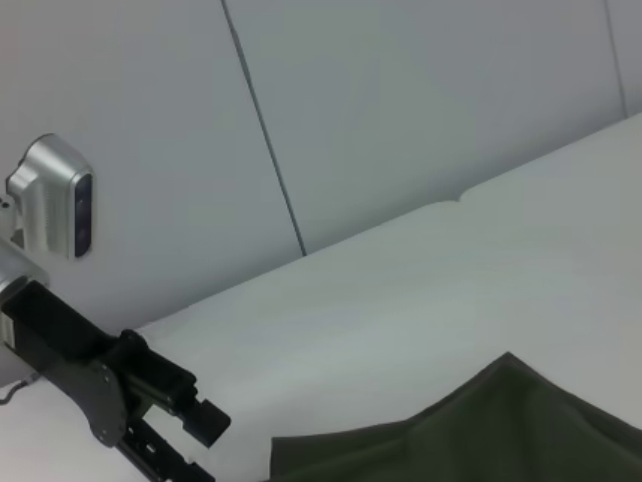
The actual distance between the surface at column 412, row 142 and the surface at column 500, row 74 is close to 115 mm.
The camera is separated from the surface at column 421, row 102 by 905 mm.
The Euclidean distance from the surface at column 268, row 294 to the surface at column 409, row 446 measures 326 mm.
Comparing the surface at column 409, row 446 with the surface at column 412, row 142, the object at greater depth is the surface at column 412, row 142.
